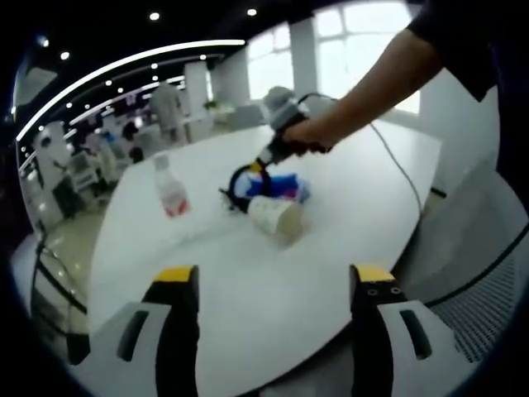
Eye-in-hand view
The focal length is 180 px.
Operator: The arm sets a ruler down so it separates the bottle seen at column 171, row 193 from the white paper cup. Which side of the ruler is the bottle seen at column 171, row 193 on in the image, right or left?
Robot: left
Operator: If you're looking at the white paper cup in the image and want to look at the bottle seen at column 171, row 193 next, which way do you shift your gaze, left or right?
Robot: left
